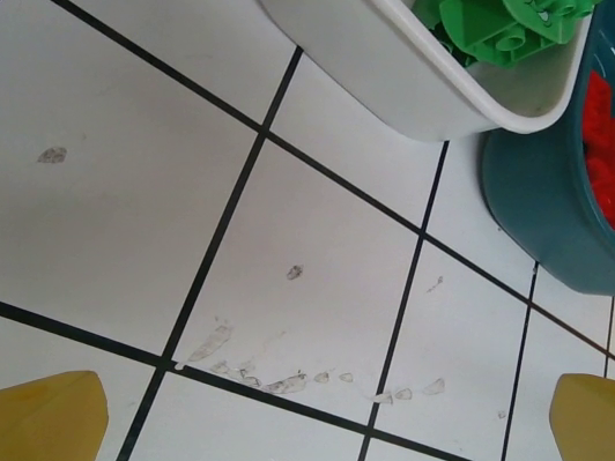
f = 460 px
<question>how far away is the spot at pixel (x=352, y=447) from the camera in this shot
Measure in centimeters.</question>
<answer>Roughly 19.9 cm.</answer>
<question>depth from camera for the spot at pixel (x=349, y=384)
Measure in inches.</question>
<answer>Around 8.0 in.</answer>
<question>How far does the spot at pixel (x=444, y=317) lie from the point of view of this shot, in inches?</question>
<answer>I'd say 9.4 in.</answer>
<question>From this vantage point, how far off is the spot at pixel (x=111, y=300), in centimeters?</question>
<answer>The depth is 15.6 cm.</answer>
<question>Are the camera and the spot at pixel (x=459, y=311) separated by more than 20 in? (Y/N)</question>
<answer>N</answer>
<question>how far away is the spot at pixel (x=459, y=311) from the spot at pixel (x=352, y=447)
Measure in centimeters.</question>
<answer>~9.4 cm</answer>
